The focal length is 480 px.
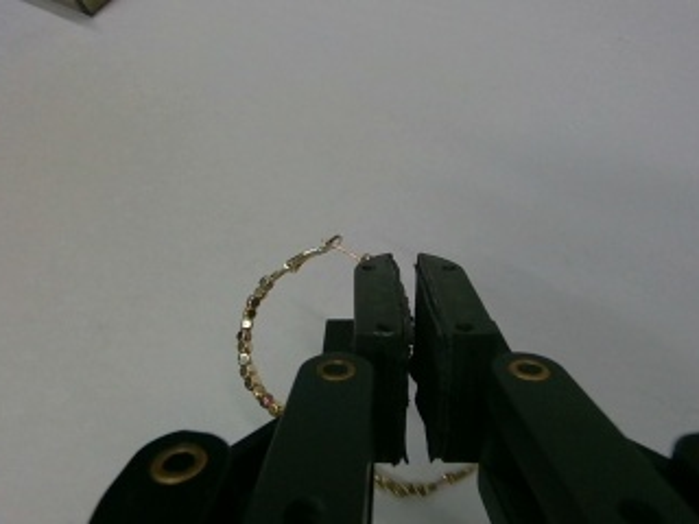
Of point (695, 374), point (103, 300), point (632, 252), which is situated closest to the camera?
point (695, 374)

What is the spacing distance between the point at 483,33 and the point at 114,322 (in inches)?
7.86

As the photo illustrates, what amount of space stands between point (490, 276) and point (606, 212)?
48mm

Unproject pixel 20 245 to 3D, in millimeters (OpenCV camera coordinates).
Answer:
(-133, -7, 196)

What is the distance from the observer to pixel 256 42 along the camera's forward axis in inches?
9.43

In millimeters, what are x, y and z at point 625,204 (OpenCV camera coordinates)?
(98, -21, 164)

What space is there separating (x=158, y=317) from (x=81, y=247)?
0.164 ft

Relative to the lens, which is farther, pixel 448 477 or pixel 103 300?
pixel 103 300

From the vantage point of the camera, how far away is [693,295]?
14.6cm

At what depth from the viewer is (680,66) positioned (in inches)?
7.53

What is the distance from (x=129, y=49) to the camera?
253mm

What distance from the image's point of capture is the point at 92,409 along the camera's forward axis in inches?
6.21

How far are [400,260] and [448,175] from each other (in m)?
0.04

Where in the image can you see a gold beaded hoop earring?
[250, 332]

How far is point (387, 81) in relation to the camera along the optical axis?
0.693 ft

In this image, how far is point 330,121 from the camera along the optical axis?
204 mm

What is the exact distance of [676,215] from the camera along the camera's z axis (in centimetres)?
16.0

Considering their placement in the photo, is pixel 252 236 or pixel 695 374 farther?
pixel 252 236
